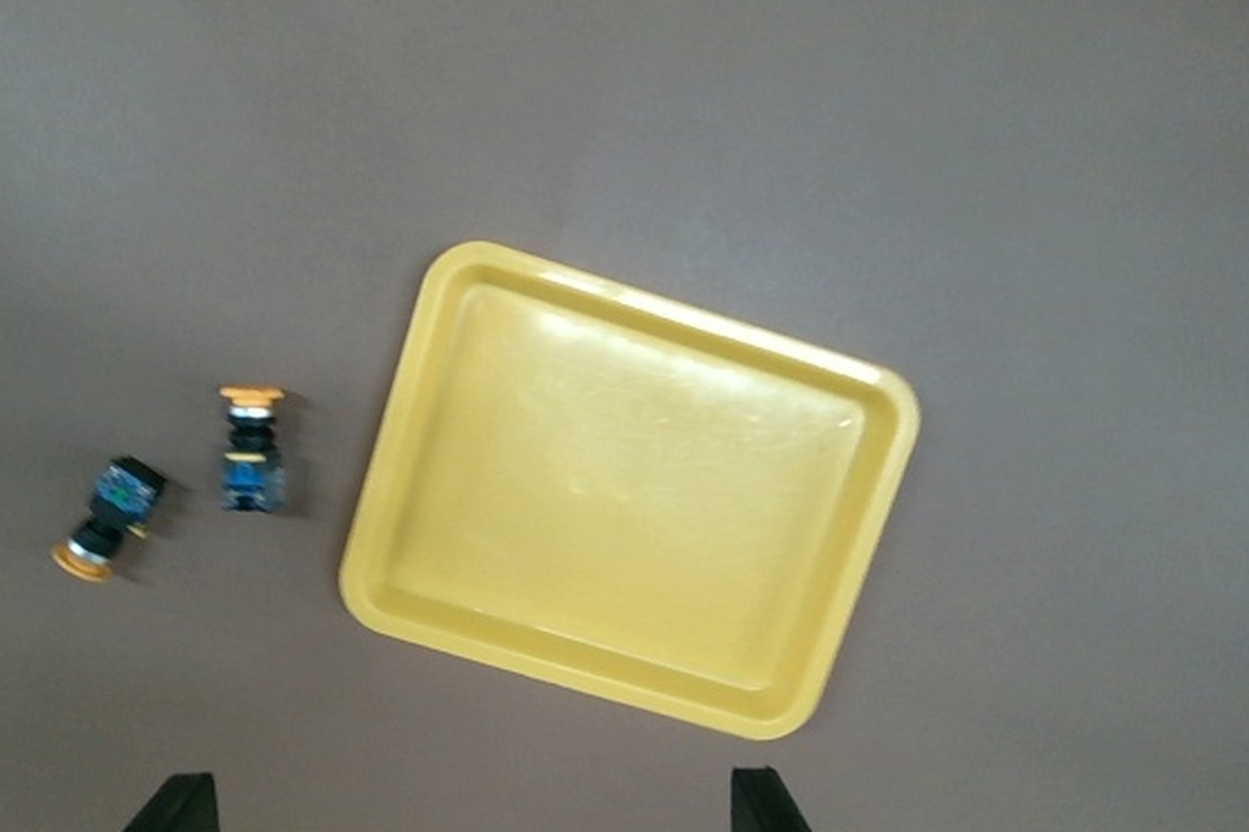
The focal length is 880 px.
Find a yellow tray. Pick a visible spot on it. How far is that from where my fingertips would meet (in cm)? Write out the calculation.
Where the fingertips would meet: at (475, 783), depth ≈ 16.4 cm
Yellow tray: at (630, 490), depth ≈ 59.3 cm
Ahead = object depth - fingertip depth = 59.3 - 16.4 = 42.9 cm
Right of the fingertips ≈ 7.7 cm
Down from the fingertips ≈ -4.3 cm
Total distance = √(ahead² + right² + down²) = √(42.9² + 7.7² + (-4.3)²) = 43.8 cm
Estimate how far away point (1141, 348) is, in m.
0.58
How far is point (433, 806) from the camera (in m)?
0.62
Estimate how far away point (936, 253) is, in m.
0.57
